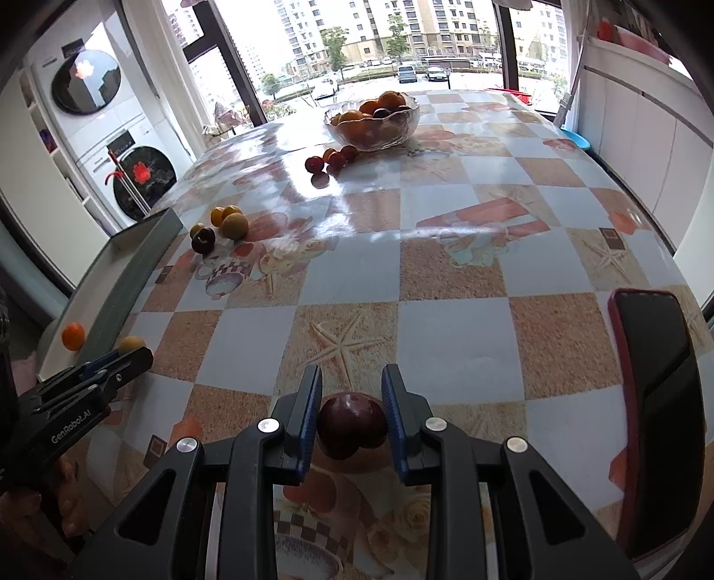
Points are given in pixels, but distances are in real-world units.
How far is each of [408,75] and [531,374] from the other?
13.436 feet

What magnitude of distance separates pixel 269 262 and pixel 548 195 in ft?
0.828

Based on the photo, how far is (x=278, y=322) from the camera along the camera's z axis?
0.575ft

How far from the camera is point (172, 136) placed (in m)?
1.364

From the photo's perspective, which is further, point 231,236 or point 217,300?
point 231,236

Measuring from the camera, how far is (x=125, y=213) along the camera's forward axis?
105.5 cm

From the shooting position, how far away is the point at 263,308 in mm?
186

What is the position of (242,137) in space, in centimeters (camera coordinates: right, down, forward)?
(-27.2, -42.4, 56.3)

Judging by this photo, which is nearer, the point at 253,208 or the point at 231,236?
the point at 231,236

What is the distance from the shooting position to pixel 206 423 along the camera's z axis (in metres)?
0.142

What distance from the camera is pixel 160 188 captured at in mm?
1273

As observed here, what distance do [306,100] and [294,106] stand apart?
17.9 centimetres

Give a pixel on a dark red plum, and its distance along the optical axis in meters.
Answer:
(351, 424), 0.093 meters

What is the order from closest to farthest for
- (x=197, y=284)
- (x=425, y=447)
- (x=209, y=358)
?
(x=425, y=447), (x=209, y=358), (x=197, y=284)

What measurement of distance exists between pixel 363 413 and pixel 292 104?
359.3 centimetres

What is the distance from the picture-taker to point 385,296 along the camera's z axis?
166mm

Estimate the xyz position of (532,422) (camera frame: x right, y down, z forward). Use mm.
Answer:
(86, 56, 100)

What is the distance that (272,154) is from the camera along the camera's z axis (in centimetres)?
39.1
